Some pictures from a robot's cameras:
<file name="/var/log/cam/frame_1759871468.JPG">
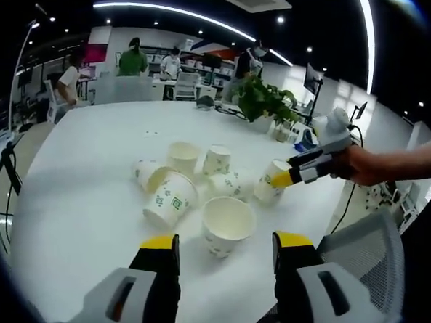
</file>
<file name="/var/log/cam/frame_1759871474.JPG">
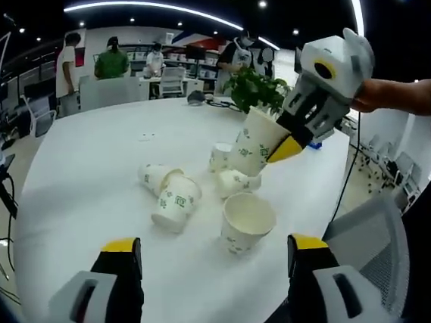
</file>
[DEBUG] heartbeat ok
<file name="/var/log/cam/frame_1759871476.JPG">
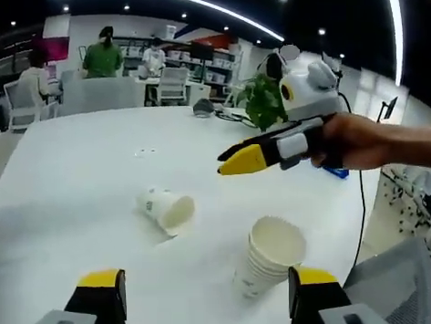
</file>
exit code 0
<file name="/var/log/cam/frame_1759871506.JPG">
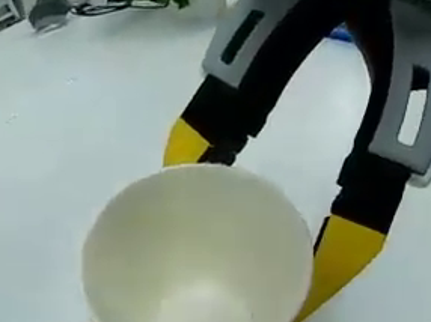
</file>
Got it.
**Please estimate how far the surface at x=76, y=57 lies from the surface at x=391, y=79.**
56.5 centimeters

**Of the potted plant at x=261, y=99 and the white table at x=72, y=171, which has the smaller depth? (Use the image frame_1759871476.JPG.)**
the white table

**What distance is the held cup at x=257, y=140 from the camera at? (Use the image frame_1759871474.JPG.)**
19.2 centimeters

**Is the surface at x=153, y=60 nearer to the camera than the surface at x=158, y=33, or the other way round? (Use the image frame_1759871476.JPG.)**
the surface at x=153, y=60

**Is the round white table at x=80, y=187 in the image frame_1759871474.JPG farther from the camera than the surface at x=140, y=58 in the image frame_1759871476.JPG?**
no

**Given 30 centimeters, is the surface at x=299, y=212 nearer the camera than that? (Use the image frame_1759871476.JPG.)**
no

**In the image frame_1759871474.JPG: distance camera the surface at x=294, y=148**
18.4 centimeters

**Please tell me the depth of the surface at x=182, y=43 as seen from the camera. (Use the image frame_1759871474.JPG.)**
426.1 centimeters

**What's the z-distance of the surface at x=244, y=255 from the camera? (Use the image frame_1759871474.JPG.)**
23.9 centimeters

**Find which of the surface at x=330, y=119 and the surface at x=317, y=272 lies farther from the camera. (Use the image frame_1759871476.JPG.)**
the surface at x=330, y=119

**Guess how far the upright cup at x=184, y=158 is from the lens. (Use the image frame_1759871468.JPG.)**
29.7 centimeters

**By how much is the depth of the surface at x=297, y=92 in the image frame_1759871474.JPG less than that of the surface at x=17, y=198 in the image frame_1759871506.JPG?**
8.2 centimeters

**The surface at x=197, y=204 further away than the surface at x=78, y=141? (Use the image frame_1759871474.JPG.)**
no

